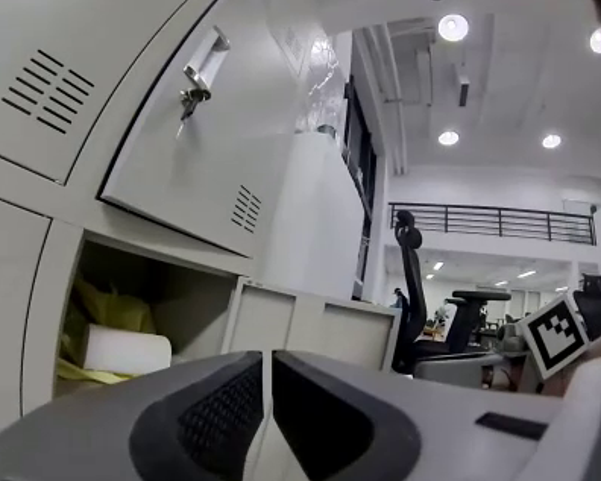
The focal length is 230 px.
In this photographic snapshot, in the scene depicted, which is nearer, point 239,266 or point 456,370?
point 456,370

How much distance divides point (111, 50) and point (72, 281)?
24.0 centimetres

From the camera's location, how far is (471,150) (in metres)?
5.029

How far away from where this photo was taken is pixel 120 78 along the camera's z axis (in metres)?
0.160

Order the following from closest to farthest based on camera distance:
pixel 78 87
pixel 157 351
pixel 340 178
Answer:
pixel 78 87 < pixel 157 351 < pixel 340 178

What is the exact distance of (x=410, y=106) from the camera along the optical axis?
452.6cm

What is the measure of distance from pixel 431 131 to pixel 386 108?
132.0 centimetres

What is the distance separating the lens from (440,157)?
18.356 feet

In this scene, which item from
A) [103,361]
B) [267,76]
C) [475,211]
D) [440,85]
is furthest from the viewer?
[475,211]

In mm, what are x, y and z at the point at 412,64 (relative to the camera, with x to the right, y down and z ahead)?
(2298, -3389, 3670)

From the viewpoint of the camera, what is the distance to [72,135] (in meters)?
0.133

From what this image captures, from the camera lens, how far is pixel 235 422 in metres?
0.079

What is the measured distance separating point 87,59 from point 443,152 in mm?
6950

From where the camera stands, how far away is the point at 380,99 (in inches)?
175.52

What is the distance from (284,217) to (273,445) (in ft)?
1.426

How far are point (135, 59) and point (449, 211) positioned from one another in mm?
6903

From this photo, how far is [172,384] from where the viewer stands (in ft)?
0.209

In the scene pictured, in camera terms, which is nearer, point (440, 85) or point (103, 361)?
point (103, 361)

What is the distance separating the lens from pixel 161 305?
477mm

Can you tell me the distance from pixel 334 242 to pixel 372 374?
1.782 ft

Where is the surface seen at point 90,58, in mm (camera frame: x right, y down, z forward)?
(-196, -178, 127)

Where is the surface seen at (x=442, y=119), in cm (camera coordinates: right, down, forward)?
(330.1, -269.6, 452.7)

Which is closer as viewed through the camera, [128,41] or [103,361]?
[128,41]
